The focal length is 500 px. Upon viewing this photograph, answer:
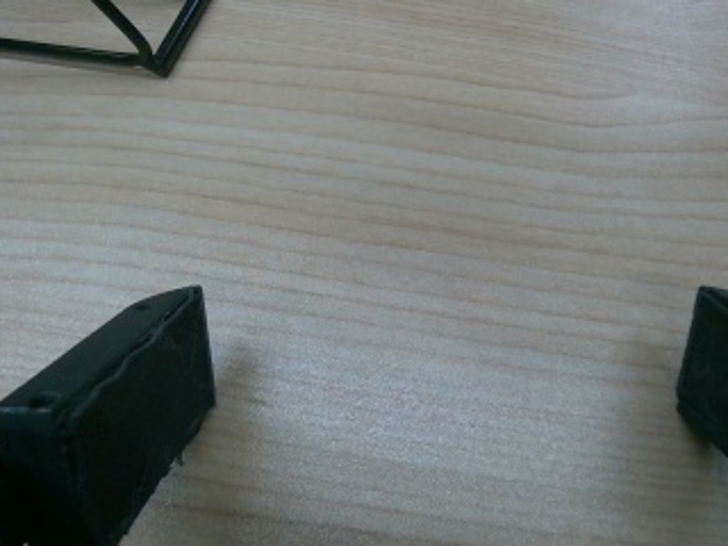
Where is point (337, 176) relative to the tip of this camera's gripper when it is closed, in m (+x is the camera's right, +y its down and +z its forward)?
(-0.024, -0.032, 0.010)

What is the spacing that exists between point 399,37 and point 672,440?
0.123m

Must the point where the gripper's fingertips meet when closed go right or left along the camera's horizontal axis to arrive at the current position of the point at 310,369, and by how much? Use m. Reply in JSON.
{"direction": "left", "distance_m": 0.028}

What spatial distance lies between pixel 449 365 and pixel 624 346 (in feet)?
0.118

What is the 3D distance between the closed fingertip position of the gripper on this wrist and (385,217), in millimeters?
25

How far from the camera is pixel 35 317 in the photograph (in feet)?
0.357

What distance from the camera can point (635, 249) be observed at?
10.6 cm

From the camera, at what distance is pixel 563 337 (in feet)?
0.323

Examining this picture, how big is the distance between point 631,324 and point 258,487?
0.080 m

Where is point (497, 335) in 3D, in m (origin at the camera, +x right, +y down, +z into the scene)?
(0.027, 0.013, 0.100)

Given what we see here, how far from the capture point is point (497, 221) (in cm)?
11.2

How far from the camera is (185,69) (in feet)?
0.463

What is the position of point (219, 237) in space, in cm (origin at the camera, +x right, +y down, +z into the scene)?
(-3.3, -0.8, 11.5)

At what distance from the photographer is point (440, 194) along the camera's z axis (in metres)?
0.116

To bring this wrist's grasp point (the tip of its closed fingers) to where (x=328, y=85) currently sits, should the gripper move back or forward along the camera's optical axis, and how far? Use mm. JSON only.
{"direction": "forward", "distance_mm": 24}

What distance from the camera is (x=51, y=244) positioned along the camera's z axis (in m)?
0.117

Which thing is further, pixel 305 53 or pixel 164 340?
pixel 305 53

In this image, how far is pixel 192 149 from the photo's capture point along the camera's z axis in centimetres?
12.8

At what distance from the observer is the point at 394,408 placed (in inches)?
3.72

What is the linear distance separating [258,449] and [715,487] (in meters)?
0.083

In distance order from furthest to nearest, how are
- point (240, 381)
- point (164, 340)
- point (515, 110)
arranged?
point (515, 110), point (240, 381), point (164, 340)

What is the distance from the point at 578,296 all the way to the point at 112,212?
0.108 meters

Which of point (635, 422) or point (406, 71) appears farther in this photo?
point (406, 71)

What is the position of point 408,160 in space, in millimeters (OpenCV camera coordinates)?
(11, -28, 122)

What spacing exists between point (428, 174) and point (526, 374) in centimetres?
5.3

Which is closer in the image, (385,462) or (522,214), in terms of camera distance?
(385,462)

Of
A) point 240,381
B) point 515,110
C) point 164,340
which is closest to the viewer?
point 164,340
